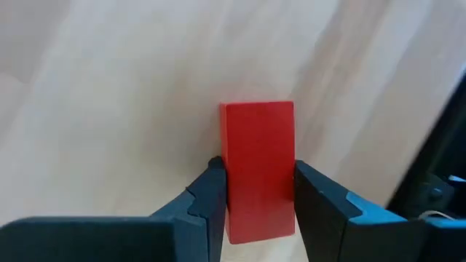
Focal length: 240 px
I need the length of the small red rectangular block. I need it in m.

~0.056m.

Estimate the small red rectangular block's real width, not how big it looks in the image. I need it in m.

~0.027m.

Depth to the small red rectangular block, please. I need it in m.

~0.092m.

